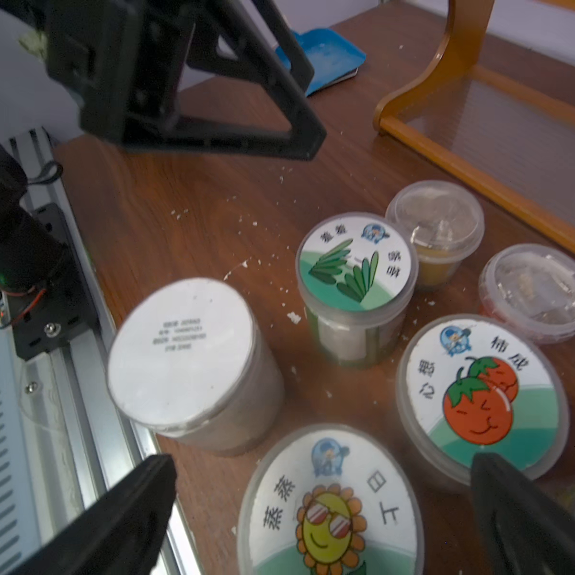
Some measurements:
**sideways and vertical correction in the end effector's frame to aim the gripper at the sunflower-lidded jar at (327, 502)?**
0.008 m right, then 0.060 m down

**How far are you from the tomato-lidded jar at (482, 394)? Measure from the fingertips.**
0.117 m

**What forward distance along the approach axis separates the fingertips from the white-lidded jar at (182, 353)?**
0.077 m

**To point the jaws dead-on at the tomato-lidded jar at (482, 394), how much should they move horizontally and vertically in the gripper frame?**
0.090 m right, then 0.034 m down

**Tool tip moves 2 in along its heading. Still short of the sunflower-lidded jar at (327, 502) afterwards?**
No

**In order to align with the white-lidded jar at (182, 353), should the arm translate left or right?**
Left

